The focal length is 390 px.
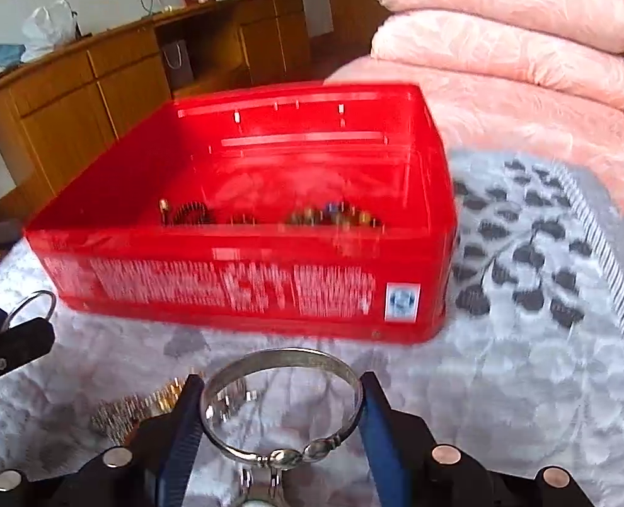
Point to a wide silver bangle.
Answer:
(281, 358)

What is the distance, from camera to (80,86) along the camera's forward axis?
1.288 m

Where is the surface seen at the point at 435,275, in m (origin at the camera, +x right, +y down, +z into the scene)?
(0.052, 0.009, 0.158)

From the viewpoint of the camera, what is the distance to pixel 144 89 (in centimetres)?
157.0

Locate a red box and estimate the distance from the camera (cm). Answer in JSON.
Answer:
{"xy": [218, 289], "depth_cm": 18.5}

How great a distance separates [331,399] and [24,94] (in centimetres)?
157.7

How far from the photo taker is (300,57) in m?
2.616

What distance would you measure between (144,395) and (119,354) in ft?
0.124

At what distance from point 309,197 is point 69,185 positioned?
0.604 ft

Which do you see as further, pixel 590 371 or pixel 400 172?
pixel 400 172

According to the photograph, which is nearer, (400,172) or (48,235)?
(48,235)

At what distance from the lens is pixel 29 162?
1.236 m

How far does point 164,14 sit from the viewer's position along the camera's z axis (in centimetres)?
152.3

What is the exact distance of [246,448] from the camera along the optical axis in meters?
0.153

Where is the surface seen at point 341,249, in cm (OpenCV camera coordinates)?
(1.2, -0.2, 15.6)

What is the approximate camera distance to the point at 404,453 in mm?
74

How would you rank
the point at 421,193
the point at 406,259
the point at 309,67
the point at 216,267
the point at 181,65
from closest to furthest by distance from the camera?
the point at 406,259
the point at 216,267
the point at 421,193
the point at 181,65
the point at 309,67

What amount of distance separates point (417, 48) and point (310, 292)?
0.805 m

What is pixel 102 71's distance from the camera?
135.7cm
